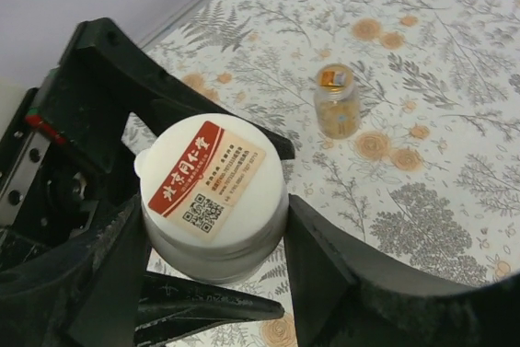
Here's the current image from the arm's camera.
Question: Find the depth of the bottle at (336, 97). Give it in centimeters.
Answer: 42.4 cm.

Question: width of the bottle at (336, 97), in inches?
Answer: 1.9 in.

